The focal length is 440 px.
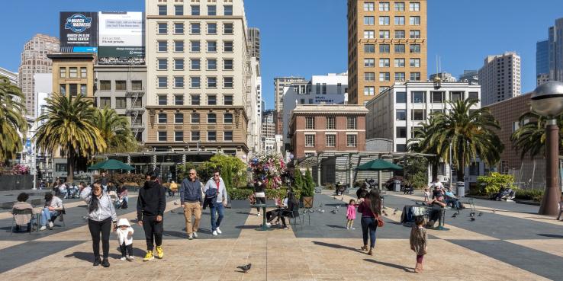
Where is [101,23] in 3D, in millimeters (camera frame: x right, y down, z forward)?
(-30980, -20127, 75750)

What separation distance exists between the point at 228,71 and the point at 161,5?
15.0 meters

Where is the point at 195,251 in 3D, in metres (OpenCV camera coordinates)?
(-2.20, 2.85, 11.24)

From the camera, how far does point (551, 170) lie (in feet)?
74.5

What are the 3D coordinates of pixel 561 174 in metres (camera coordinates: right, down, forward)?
(19.24, 2.36, 30.23)

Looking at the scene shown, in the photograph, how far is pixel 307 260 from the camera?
401 inches

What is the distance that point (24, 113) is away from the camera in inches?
1565

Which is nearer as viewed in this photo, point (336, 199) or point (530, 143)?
point (336, 199)

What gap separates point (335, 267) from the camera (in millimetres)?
9469

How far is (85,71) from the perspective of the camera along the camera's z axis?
230ft

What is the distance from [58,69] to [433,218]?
2737 inches

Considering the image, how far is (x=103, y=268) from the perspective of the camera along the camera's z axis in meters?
9.39

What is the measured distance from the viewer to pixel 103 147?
157ft

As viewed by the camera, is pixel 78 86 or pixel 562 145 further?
pixel 78 86

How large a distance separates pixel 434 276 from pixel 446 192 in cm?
1132

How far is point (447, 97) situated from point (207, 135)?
3960 centimetres

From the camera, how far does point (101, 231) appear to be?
9.71m

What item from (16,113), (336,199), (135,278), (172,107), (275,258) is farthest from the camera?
(172,107)

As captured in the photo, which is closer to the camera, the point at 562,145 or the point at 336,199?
the point at 336,199

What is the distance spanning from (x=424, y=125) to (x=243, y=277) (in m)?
45.4

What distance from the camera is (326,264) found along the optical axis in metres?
9.80

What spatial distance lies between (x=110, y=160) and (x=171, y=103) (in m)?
38.3

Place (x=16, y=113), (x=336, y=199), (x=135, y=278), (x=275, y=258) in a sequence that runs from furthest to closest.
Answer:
(x=16, y=113) → (x=336, y=199) → (x=275, y=258) → (x=135, y=278)
